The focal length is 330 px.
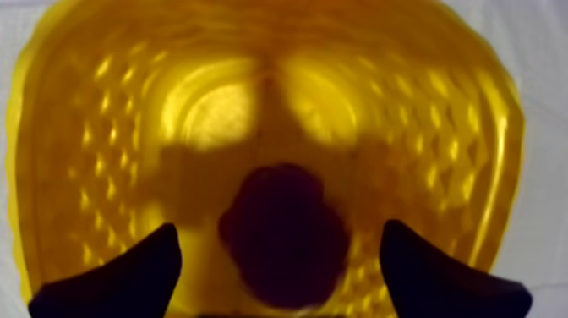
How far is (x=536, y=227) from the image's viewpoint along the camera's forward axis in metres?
0.232

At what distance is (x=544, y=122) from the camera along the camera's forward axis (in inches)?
8.34

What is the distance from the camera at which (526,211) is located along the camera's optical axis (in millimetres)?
227

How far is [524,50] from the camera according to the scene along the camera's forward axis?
19.7 centimetres

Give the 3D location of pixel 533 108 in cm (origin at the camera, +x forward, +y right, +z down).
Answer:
(20.8, 19.1, -4.1)

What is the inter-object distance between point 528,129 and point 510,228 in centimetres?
8.3

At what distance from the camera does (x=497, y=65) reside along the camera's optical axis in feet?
0.647

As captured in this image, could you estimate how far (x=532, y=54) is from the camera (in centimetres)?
19.9

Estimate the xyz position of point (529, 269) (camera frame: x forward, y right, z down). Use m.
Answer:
(0.242, 0.226, 0.104)

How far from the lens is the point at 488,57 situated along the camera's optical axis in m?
0.195

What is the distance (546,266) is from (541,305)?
0.183 ft

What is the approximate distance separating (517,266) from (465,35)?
209mm

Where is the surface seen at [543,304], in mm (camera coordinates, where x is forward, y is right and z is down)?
(257, 273, 157)

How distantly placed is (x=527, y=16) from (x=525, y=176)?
12.9 centimetres

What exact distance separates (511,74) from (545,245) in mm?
170

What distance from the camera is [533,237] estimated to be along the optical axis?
0.768 feet

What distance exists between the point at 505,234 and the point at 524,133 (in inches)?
3.36

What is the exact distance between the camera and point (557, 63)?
0.203m
